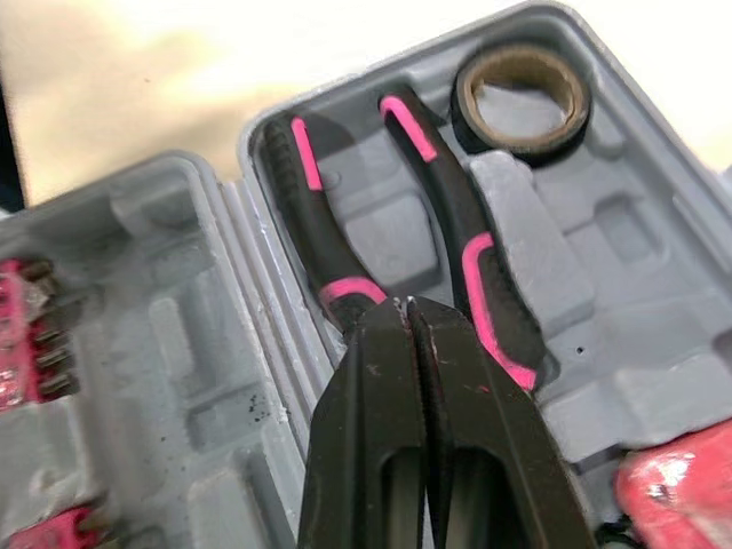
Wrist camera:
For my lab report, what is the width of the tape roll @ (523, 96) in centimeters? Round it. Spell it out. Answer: Four centimetres.
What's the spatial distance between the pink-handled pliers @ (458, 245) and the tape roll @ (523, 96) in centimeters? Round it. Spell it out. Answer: Six centimetres.
